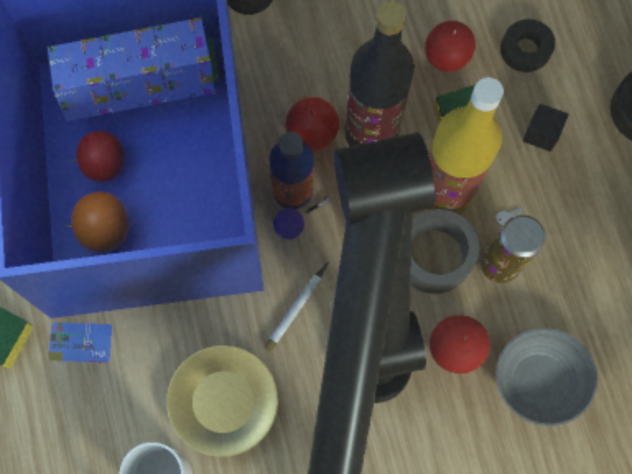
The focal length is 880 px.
In this image, the depth of the can at pixel (512,249) is roughly 108.6 cm.
In the real scene, the cube at pixel (545,127) and the can at pixel (512,249) are separated by 23.0 cm, point to point.
Looking at the cube at pixel (545,127) and pixel (392,329), the camera sits closer to pixel (392,329).
As far as I can tell, pixel (195,127) is 127.4 cm from the camera.
The camera is separated from pixel (18,326) by 114.8 cm.
From the viewpoint of this photo, pixel (601,422) is 115.6 cm away.
